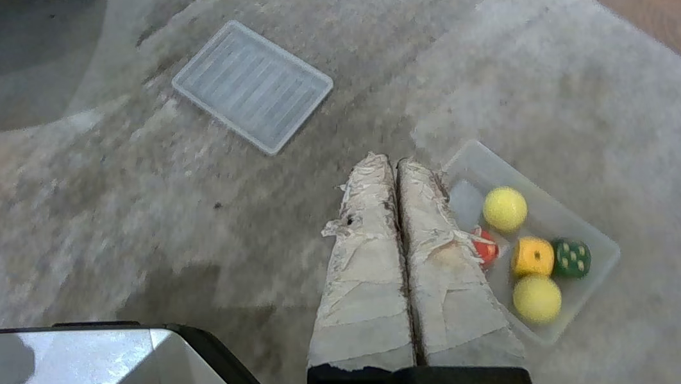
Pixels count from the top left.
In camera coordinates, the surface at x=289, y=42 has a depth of eight hundred twenty-two millimetres.
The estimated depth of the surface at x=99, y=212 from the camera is seven hundred fifty millimetres.
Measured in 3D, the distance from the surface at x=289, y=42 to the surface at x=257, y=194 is three hundred twenty millimetres.
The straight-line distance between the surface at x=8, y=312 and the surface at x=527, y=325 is eight hundred forty millimetres.
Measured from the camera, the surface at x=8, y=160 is eight hundred ten millimetres away.
